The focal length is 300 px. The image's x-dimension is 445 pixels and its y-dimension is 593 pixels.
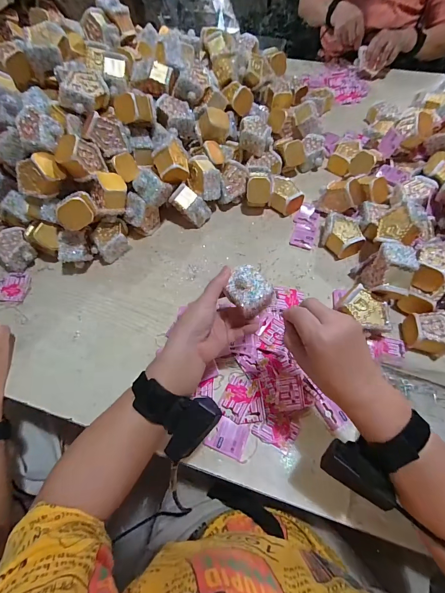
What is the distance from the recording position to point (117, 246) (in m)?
0.583

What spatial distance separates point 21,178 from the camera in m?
0.516

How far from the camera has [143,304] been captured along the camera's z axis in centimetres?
55.6

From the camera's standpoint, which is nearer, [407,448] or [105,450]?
[407,448]

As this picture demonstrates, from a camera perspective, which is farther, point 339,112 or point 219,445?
point 339,112

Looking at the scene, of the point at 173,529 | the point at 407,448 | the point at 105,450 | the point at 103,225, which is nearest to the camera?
the point at 407,448

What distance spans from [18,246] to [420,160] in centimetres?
84.4

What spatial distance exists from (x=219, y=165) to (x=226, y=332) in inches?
15.36

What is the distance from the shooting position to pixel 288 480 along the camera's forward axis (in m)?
0.412

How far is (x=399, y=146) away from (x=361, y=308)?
15.11 inches

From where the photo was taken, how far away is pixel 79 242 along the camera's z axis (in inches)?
21.93

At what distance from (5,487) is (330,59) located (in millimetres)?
1443

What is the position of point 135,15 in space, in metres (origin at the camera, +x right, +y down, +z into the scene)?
(-0.491, -1.594, 1.693)

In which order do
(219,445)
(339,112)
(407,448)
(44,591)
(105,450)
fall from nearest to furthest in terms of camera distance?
(44,591), (407,448), (105,450), (219,445), (339,112)

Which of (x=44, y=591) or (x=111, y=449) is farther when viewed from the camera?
(x=111, y=449)

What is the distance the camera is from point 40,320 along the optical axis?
0.546 metres

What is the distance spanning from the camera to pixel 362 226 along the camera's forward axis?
0.579m

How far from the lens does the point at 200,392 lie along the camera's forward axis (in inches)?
18.36

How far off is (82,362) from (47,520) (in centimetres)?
26.4

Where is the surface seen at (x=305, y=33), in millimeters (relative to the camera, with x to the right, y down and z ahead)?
(561, -1771, 2014)

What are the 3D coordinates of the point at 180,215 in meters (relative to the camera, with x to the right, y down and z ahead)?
(-0.091, -0.173, 0.641)

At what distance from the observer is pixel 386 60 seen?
0.841 meters

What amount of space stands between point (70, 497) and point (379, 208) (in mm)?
645
